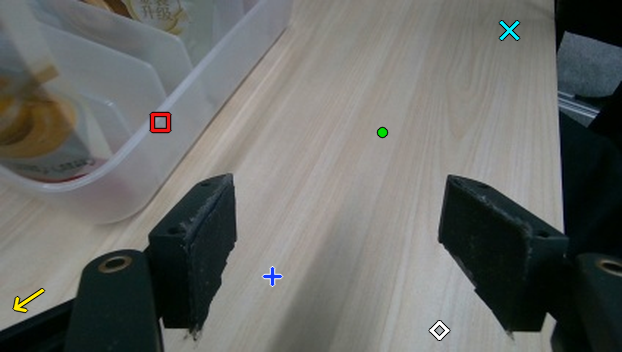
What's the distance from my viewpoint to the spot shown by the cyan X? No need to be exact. 0.29 metres
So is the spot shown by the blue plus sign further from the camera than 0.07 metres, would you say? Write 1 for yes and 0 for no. 1
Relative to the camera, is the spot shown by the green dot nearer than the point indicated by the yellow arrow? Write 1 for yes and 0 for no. 0
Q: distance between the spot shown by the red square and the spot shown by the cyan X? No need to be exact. 0.31 metres
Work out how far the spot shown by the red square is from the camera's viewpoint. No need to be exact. 0.14 metres
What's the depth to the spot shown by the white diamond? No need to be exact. 0.15 metres
